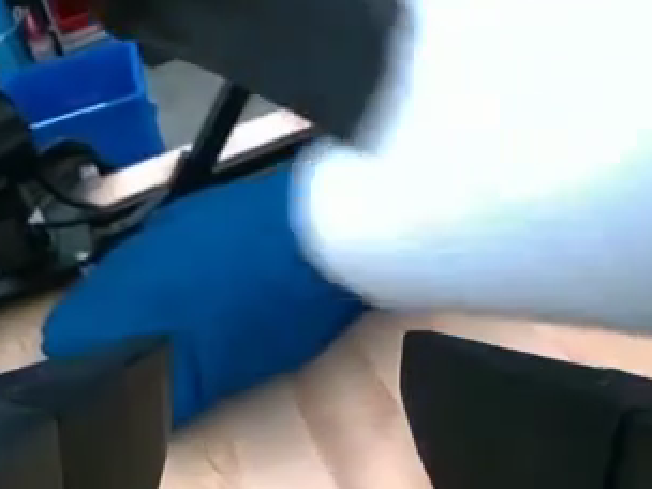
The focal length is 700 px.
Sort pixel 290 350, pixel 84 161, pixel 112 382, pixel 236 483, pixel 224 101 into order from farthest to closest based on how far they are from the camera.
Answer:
pixel 84 161 > pixel 224 101 > pixel 290 350 > pixel 236 483 > pixel 112 382

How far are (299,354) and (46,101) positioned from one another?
5.920ft

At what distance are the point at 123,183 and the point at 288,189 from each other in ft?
0.927

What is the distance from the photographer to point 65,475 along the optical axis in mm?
62

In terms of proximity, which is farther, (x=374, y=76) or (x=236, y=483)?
(x=236, y=483)

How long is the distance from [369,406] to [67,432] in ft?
1.089

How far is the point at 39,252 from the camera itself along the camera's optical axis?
563 millimetres

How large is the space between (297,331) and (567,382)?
0.333m

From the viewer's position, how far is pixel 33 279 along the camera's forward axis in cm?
54.6

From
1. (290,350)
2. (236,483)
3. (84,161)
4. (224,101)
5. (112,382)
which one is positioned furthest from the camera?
(84,161)

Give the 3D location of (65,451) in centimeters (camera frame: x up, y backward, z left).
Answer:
(-1.9, -6.2, 2.4)

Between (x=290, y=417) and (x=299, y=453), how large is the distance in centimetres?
2.7

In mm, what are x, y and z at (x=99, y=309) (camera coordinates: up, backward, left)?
(-39, -401, 136)

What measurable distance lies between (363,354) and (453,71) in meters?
0.347

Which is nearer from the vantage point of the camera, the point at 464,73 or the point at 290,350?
the point at 464,73

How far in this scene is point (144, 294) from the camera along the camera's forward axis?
1.283ft

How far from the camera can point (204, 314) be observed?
1.242 ft

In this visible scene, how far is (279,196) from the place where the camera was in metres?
0.436

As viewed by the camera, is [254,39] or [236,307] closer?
[254,39]

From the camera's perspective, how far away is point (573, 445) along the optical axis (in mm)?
70

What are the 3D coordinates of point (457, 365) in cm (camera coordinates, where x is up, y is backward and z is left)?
(-1.6, -9.3, -1.7)

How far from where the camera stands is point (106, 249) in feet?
1.871

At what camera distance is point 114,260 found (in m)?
0.456
